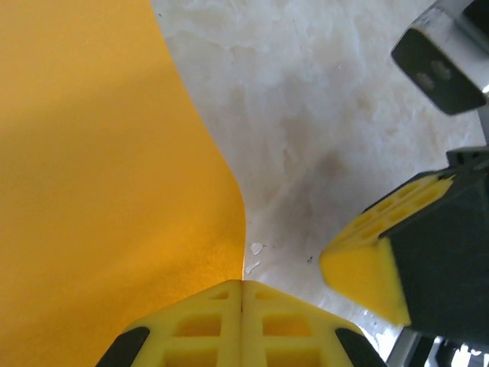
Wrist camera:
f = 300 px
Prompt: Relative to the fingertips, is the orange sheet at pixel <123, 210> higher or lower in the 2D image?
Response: higher

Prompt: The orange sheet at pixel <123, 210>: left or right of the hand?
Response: left

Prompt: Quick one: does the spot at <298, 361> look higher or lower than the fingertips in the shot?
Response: lower

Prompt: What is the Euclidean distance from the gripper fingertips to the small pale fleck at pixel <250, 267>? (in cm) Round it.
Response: 6

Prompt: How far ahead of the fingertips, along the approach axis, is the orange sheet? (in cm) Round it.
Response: 3

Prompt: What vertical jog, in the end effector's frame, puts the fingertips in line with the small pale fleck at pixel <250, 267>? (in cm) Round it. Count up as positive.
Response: -4

